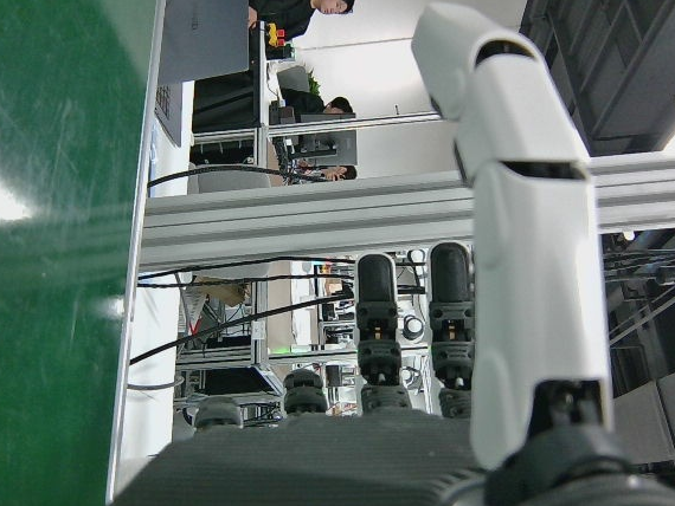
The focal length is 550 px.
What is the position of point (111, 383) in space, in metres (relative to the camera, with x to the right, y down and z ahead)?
(-0.110, 0.064, 0.264)

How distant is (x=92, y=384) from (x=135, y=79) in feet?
0.629

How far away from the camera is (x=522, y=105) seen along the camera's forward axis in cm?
11.2

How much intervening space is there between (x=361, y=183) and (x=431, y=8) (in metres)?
0.338

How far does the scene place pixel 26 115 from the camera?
0.204 metres

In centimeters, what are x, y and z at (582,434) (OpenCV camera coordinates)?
(4.0, 3.0, 9.0)

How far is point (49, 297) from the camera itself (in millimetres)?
209

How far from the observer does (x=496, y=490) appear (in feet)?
0.309

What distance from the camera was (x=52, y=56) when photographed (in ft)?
0.749

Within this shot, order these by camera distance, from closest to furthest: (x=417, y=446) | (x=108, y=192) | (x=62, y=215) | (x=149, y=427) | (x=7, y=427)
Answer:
(x=417, y=446) < (x=7, y=427) < (x=62, y=215) < (x=108, y=192) < (x=149, y=427)

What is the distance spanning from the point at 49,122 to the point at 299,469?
0.618ft

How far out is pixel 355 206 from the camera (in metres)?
0.467

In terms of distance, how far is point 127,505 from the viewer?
9.0 cm

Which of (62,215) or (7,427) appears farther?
(62,215)

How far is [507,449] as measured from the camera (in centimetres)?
9.4

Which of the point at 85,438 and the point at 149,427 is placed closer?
the point at 85,438

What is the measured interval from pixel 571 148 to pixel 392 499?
7.3 centimetres

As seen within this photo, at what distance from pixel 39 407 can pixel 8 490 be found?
0.031m

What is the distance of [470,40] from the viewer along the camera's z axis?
121 millimetres

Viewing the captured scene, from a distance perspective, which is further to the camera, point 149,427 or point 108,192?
point 149,427

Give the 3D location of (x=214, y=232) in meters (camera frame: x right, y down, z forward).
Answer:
(-0.104, -0.018, 0.467)

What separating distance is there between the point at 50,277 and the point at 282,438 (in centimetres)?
14.5

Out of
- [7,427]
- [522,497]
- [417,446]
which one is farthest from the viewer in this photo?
[7,427]
